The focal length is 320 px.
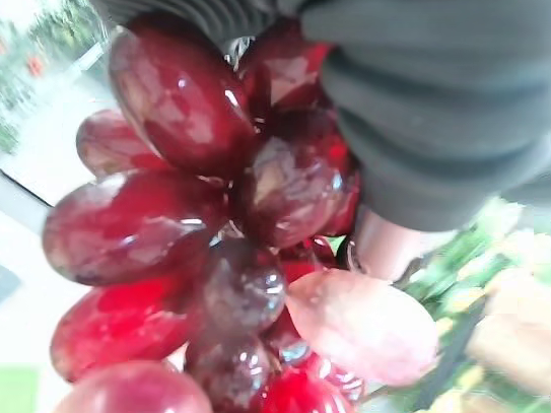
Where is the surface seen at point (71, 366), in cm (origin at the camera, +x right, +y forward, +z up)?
(-5.0, 7.3, -3.9)

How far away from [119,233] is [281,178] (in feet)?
0.124

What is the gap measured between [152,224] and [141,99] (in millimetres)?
29

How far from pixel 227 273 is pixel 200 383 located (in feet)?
0.115

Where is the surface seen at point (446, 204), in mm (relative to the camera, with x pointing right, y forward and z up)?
(38, 73, 0)

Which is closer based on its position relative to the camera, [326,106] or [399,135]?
[399,135]

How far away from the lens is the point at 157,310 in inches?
2.95

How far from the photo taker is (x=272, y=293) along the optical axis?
0.255 ft

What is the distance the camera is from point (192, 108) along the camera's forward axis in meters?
0.073

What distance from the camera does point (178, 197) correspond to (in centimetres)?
7.4

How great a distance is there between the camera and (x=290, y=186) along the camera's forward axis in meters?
0.074

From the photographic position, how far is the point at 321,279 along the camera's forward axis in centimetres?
9.4

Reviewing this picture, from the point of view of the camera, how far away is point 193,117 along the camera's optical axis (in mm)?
73

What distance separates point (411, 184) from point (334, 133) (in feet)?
0.068

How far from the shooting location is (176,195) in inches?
2.93

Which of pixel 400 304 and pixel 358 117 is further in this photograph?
pixel 400 304

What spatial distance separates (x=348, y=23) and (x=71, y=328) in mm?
88

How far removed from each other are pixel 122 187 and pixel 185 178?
1.5cm

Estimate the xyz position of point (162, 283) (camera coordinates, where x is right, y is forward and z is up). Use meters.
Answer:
(-0.028, 0.078, -0.019)

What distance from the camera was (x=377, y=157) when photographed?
7.0 centimetres
